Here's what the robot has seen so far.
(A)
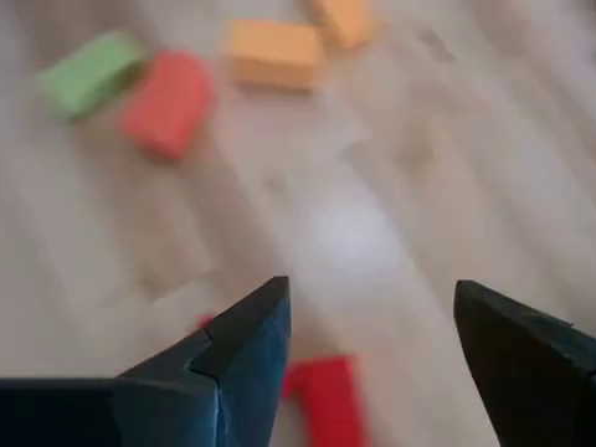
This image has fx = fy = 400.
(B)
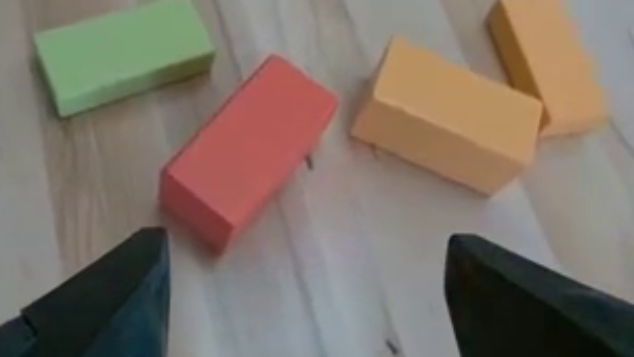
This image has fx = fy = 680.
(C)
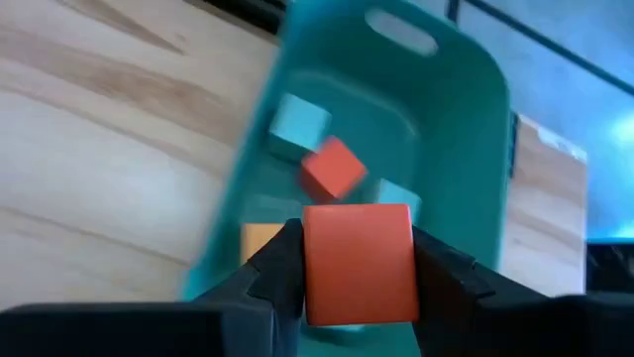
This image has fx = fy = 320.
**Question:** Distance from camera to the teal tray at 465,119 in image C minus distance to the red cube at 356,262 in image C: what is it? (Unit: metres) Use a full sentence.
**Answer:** The distance from the camera to the teal tray at 465,119 in image C exceeds that to the red cube at 356,262 in image C by 0.135 m.

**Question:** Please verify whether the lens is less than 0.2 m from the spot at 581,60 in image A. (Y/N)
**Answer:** N.

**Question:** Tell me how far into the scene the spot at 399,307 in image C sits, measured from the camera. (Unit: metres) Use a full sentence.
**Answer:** The camera sees the spot at 399,307 in image C at a depth of 0.083 m.

